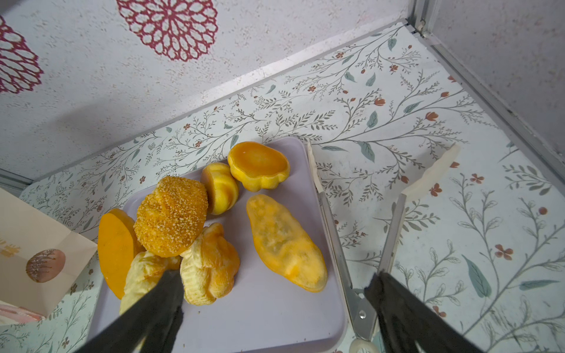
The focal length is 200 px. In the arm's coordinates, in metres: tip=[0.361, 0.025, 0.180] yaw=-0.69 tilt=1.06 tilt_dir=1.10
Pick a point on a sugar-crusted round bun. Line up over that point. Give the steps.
Sugar-crusted round bun: pixel (171, 211)
Going straight down, the gripper lands at: (329, 294)
Error right in the picture: about -0.149 m
Error up in the picture: about 0.075 m
Picture right, in the arm's axes = (cos(yaw), sin(yaw)) = (cos(-0.69), sin(-0.69)) = (0.771, -0.637)
Picture up, in the arm's axes = (-sin(yaw), cos(yaw)) = (0.637, 0.771)
Move = error right * picture right + error up * picture up = -0.149 * (0.771, -0.637) + 0.075 * (0.637, 0.771) = (-0.067, 0.153) m
Target = tip + move = (0.361, 0.025) + (-0.067, 0.153) = (0.294, 0.178) m
Distance to move = sqrt((-0.067)^2 + 0.153^2) = 0.167 m
Already lined up (within 0.02 m)? 0.167 >= 0.02, so no
